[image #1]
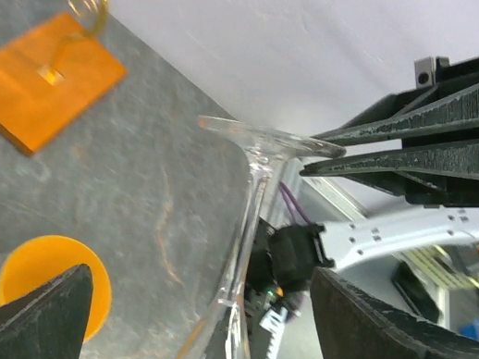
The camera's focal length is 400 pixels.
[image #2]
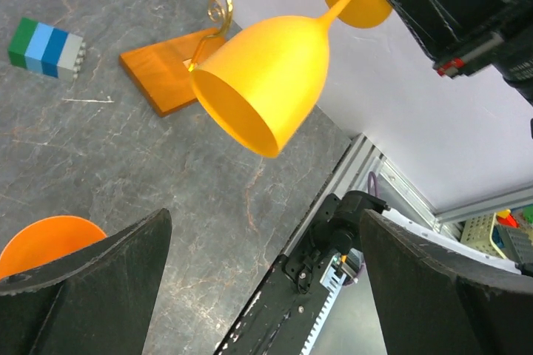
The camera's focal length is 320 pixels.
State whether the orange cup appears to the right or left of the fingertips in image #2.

left

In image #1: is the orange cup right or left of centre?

left

